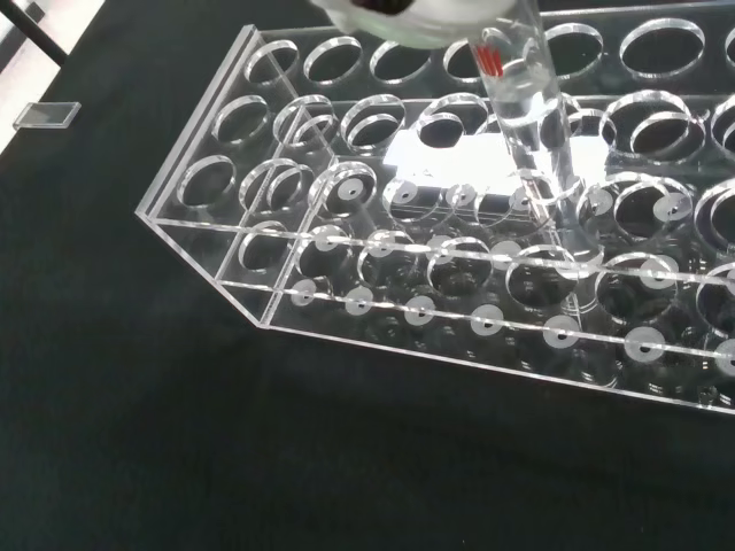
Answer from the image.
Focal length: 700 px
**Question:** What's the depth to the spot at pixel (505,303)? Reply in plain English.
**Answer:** Seen from the camera, the spot at pixel (505,303) lies at a depth of 22.8 cm.

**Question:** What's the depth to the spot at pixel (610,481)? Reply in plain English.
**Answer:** Seen from the camera, the spot at pixel (610,481) lies at a depth of 19.1 cm.

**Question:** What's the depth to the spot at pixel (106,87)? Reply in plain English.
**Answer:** Seen from the camera, the spot at pixel (106,87) lies at a depth of 40.5 cm.

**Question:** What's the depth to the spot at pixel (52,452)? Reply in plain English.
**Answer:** Seen from the camera, the spot at pixel (52,452) lies at a depth of 27.5 cm.

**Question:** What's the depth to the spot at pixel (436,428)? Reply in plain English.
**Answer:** Seen from the camera, the spot at pixel (436,428) lies at a depth of 21.8 cm.

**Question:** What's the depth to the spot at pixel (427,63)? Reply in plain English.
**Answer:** Seen from the camera, the spot at pixel (427,63) lies at a depth of 20.2 cm.

